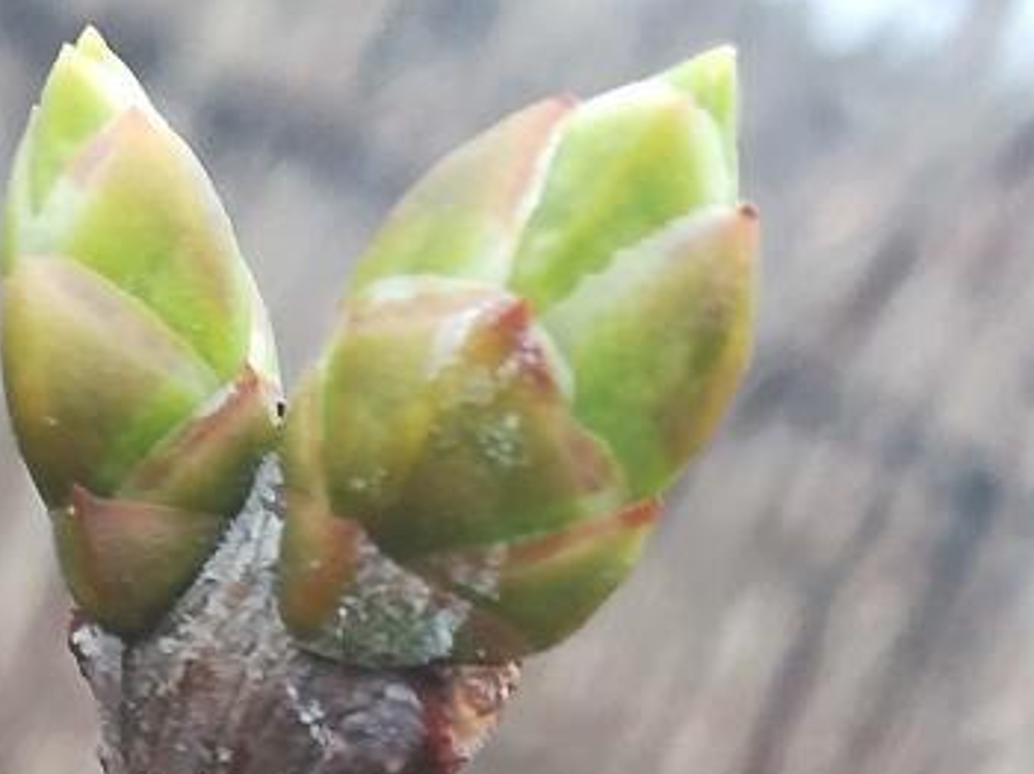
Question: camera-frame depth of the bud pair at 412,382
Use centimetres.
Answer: 5.6 cm.

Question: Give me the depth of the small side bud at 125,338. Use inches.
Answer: 2.3 in.

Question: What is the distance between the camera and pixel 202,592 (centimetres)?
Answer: 6.1 cm.

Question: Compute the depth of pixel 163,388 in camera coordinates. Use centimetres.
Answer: 6.0 cm.

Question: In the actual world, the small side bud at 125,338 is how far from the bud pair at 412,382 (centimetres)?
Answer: 0.7 cm.

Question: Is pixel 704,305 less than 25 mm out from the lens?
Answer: No.

